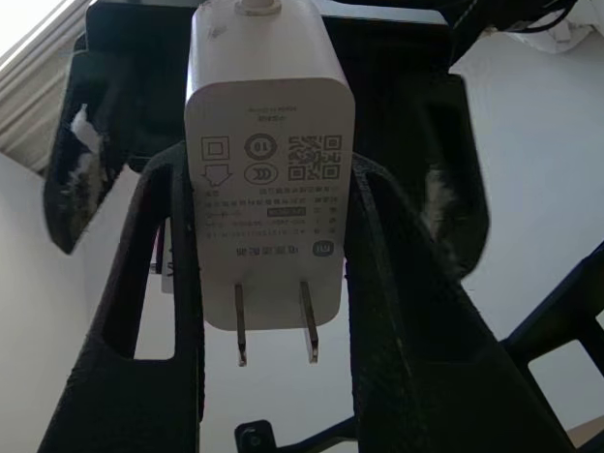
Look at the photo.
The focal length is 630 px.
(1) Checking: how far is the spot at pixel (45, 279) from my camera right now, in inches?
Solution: I'd say 96 in.
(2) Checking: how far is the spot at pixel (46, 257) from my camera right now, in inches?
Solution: I'd say 99 in.
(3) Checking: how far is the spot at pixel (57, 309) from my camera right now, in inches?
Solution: I'd say 95 in.
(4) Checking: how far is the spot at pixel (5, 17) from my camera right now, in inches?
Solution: I'd say 93 in.
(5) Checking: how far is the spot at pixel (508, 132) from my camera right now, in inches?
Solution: I'd say 82 in.
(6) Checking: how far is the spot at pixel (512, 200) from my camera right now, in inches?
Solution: I'd say 78 in.
